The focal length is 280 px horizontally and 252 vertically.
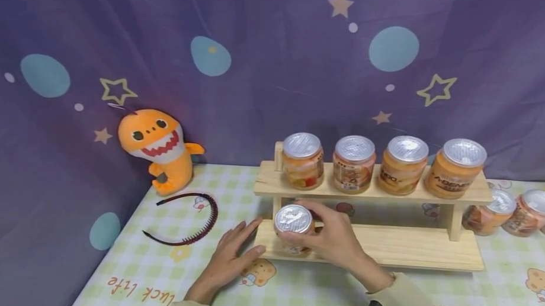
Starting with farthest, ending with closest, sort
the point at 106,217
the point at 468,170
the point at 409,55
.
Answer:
1. the point at 106,217
2. the point at 409,55
3. the point at 468,170

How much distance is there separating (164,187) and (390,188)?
496 millimetres

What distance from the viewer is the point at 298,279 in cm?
48.9

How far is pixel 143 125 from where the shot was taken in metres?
0.613

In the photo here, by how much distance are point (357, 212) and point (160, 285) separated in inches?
16.18

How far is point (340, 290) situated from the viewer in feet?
1.519

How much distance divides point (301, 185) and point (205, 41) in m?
0.297

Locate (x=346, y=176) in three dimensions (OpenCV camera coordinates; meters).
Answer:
(0.114, 0.040, 0.419)

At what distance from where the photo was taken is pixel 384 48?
430mm

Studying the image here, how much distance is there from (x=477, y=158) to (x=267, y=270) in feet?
1.336

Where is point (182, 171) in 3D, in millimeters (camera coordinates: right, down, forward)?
(-204, 50, 680)

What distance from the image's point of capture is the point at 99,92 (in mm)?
606

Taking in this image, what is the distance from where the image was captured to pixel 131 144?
0.617 m

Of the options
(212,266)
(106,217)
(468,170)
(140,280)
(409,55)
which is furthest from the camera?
(106,217)

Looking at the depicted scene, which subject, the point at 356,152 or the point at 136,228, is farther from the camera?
the point at 136,228

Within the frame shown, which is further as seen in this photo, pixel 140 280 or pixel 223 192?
pixel 223 192

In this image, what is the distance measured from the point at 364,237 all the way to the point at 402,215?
0.421ft

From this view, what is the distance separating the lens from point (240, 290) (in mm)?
493

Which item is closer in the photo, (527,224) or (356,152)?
(356,152)

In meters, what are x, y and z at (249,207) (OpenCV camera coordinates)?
(-0.049, 0.134, 0.626)

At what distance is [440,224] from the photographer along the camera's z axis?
51.0 cm

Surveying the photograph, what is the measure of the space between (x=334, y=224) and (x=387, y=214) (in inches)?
9.46

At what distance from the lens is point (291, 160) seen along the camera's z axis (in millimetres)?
427
